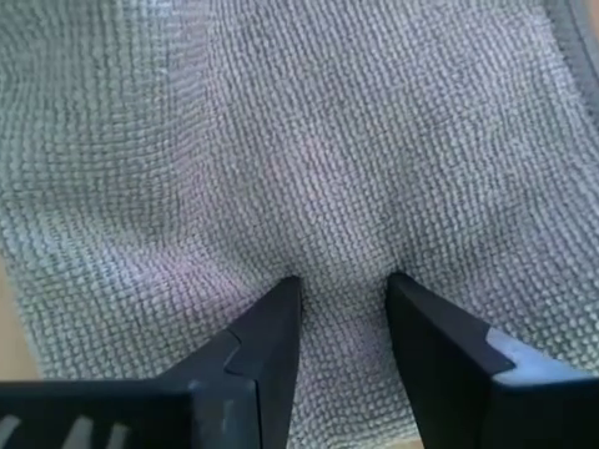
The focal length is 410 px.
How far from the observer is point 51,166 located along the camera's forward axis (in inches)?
3.42

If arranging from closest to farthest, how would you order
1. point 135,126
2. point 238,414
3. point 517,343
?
point 238,414 < point 517,343 < point 135,126

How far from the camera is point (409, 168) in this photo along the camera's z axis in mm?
97

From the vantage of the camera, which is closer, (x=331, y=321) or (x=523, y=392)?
(x=523, y=392)

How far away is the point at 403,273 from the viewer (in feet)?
0.34

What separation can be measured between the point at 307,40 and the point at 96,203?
0.205 feet

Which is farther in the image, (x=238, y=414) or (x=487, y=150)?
(x=487, y=150)

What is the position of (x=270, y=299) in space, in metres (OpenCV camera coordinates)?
(-0.006, 0.016, 0.087)

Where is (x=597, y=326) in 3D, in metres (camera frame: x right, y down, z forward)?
(0.065, 0.022, 0.086)

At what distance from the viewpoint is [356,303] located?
9.9cm

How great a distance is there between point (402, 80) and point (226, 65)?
0.04 meters

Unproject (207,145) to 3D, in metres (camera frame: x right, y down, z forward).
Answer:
(-0.022, -0.019, 0.098)

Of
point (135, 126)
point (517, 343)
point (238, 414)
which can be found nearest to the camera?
point (238, 414)

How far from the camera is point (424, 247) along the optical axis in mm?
97

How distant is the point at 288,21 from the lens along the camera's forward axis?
0.325 ft

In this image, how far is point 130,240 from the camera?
0.09 meters

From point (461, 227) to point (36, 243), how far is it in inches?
3.78

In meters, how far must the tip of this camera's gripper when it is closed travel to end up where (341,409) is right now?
0.03

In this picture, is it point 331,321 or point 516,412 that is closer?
point 516,412

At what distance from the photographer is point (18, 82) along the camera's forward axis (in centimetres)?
8.7

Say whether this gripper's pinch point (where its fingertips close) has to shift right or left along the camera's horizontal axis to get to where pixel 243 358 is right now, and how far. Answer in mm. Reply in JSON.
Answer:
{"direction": "left", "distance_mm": 22}

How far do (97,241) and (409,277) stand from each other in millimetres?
75

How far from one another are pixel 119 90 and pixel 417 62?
6.7 centimetres

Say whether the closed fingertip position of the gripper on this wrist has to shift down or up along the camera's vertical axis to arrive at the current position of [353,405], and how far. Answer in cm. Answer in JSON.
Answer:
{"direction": "down", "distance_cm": 2.4}

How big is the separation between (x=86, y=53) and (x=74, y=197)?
3.1 cm

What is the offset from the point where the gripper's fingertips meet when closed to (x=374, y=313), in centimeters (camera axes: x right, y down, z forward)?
(0.6, 0.3, -1.0)

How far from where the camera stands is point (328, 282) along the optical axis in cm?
9.8
